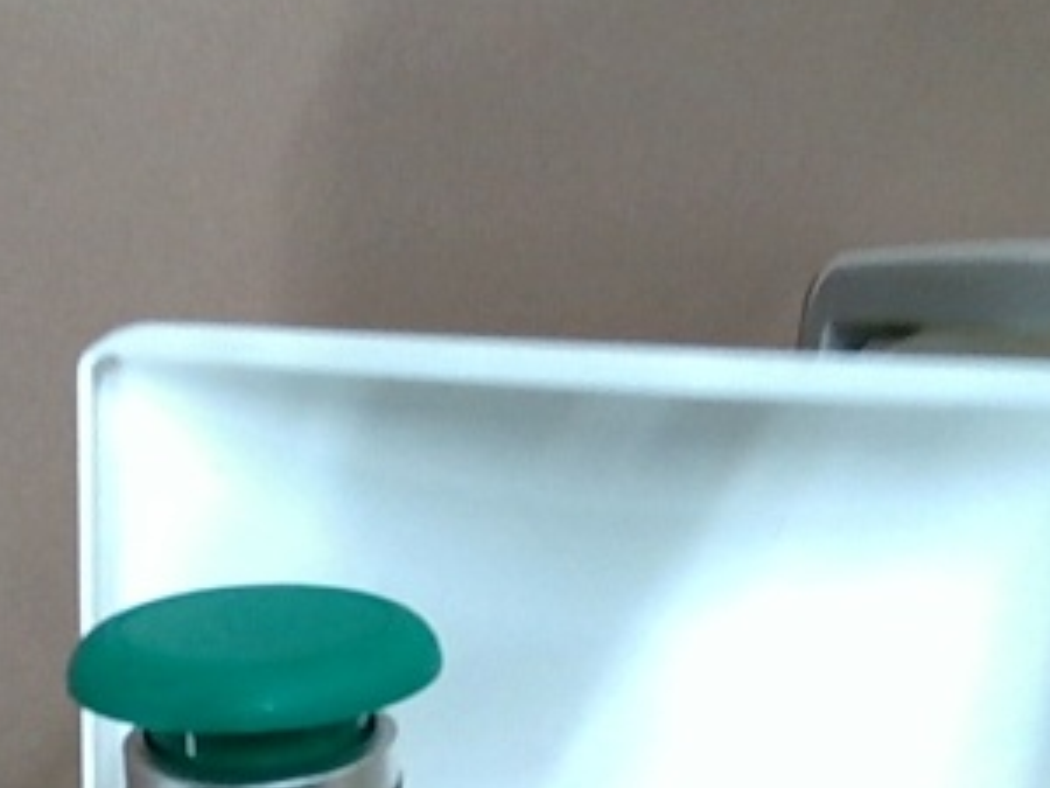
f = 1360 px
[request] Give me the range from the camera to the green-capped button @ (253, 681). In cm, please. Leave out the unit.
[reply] 14.0
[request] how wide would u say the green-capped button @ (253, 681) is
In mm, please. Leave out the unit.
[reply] 38
